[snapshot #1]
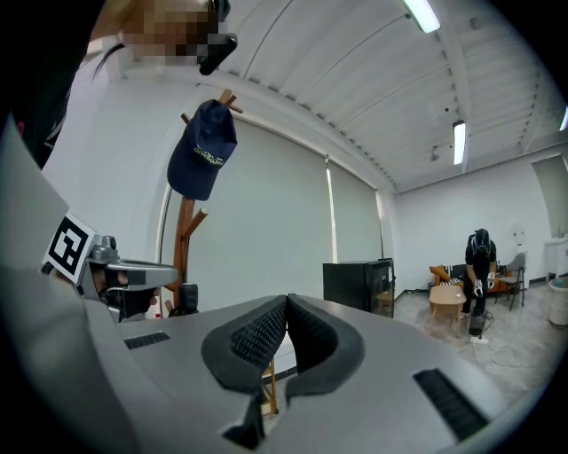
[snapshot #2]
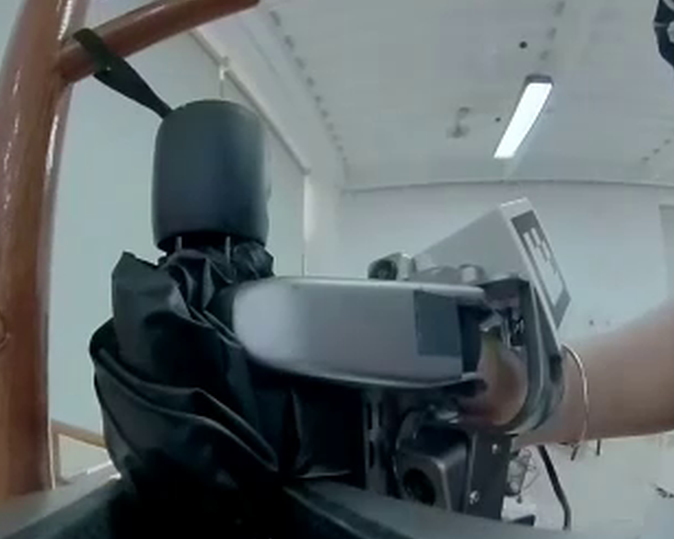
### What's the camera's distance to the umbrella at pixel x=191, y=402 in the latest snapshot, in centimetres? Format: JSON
{"result_cm": 7}

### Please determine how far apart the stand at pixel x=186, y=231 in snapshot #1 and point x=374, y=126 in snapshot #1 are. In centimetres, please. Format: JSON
{"result_cm": 255}

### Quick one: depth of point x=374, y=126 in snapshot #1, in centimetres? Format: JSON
{"result_cm": 153}

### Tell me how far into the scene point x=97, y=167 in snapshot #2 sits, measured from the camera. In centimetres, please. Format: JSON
{"result_cm": 94}

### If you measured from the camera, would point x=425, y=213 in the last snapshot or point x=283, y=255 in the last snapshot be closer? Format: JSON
{"result": "point x=283, y=255 in the last snapshot"}

